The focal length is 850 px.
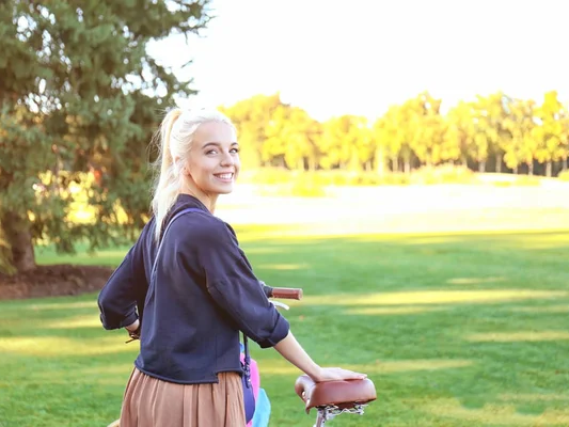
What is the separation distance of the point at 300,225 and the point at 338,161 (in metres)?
33.8

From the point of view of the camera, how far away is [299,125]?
64.4m

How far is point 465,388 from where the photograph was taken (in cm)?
717

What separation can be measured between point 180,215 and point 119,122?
1078cm

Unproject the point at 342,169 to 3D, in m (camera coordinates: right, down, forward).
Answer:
(4.24, -3.26, 62.33)

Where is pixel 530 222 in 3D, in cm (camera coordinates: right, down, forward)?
(809, 30, 2787)

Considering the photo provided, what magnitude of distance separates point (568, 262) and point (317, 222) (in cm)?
1473

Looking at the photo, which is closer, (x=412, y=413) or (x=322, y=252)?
(x=412, y=413)

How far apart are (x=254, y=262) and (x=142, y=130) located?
5.37m

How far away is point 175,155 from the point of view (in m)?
2.44

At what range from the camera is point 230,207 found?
1543 inches

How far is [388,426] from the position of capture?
6.04 metres

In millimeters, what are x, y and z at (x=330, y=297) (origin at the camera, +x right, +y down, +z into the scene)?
(687, 1253, 12680)

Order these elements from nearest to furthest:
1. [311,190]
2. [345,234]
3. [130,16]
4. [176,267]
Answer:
[176,267]
[130,16]
[345,234]
[311,190]

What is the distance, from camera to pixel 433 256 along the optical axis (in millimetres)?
18073

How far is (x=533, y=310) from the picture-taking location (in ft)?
36.5

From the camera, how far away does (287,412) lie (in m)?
6.47

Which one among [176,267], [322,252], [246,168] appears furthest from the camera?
[246,168]

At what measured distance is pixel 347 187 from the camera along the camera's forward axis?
47617 mm

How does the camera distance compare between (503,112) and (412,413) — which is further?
(503,112)

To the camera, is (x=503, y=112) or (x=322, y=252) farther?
(x=503, y=112)

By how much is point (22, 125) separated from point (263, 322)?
36.8 feet

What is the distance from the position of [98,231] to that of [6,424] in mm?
7714
